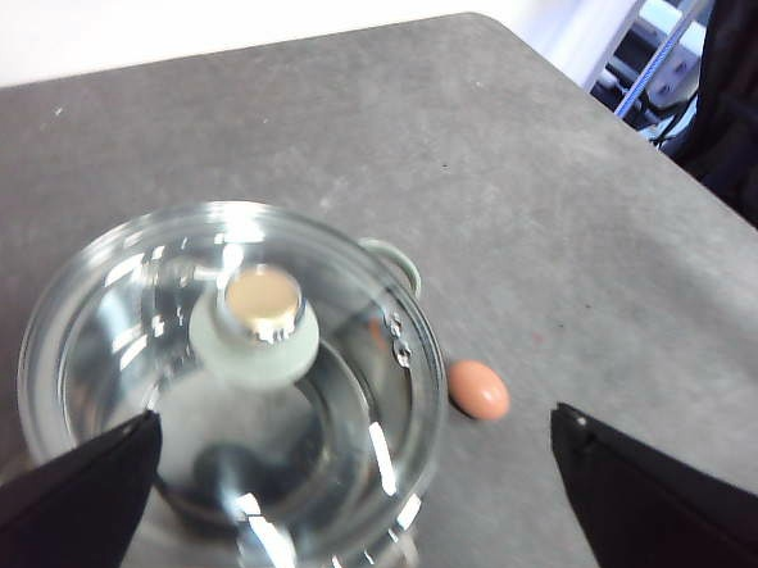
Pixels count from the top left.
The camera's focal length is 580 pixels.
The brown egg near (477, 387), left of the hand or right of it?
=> Easy: right.
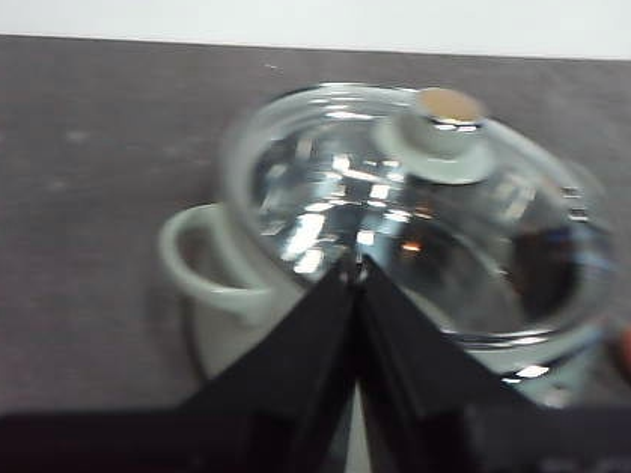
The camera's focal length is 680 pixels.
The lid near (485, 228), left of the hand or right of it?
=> Easy: right.
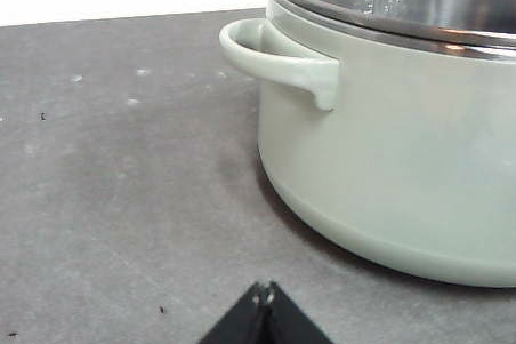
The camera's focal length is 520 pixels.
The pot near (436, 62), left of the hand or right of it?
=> Easy: right.
